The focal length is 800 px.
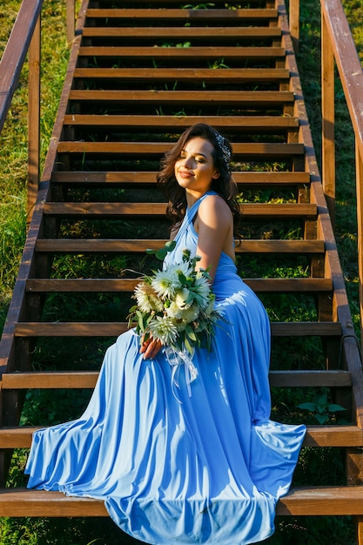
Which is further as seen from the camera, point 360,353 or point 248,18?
point 248,18

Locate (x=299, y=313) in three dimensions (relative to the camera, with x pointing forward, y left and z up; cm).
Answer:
(484, -71, -25)

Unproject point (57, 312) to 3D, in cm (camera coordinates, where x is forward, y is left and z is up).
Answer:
(479, 74, -24)

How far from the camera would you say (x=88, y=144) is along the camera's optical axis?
504 cm

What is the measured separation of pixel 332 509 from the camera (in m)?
3.12

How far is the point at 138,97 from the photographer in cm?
545

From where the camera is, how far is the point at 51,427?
11.0ft

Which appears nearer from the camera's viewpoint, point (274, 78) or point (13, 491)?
point (13, 491)

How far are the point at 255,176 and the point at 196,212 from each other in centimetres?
118

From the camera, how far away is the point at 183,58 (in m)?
5.87

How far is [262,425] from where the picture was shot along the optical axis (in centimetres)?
327

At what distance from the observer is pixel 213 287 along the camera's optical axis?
3619 mm

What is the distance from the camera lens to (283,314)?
4.83 metres

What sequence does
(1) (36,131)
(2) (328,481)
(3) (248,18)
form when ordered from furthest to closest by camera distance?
(3) (248,18), (1) (36,131), (2) (328,481)

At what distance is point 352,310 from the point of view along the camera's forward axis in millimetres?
4957

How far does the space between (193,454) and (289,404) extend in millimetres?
1381

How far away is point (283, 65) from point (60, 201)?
2.05 meters

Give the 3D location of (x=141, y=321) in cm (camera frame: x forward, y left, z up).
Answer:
(321, 16, -20)

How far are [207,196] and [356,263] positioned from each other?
6.16 ft

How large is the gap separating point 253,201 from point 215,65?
1.16m

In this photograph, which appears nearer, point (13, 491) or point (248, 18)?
point (13, 491)

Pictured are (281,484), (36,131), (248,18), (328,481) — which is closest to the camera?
(281,484)

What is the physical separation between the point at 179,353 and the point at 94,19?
3.94m
